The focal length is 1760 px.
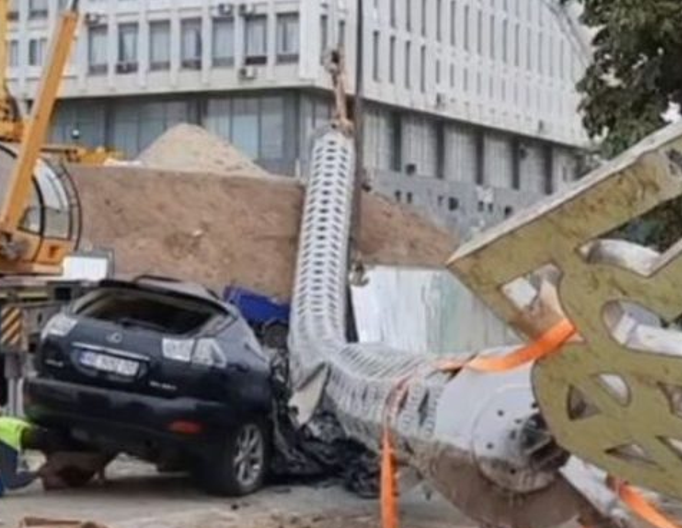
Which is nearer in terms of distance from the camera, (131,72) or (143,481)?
(143,481)

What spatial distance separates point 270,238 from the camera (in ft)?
112

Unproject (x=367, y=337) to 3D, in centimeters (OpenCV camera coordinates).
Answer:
(21, 59, 1403)

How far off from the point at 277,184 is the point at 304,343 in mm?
25745

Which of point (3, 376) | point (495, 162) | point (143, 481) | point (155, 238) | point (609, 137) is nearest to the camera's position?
point (609, 137)

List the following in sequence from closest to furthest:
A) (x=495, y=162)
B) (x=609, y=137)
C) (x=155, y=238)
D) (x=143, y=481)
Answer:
(x=609, y=137), (x=143, y=481), (x=155, y=238), (x=495, y=162)

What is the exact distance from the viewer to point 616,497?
5.73 metres

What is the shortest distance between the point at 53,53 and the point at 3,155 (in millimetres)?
1339

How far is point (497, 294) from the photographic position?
14.9ft

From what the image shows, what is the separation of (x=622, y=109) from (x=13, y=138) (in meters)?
12.8

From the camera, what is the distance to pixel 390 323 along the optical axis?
15569mm

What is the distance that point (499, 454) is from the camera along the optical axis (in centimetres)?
546

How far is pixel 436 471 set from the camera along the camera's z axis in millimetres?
5921

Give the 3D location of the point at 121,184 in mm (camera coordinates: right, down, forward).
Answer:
(-4370, -1585, 35316)

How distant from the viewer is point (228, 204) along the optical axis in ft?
115

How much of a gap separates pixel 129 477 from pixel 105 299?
1.75 meters

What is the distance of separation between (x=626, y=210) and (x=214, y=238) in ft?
99.1

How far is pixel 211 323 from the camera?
1381 centimetres

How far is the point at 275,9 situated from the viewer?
188 ft

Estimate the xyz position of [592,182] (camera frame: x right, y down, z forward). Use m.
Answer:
(0.61, -0.20, 4.24)

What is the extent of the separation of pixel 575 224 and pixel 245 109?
5466cm

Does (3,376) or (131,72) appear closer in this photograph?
(3,376)
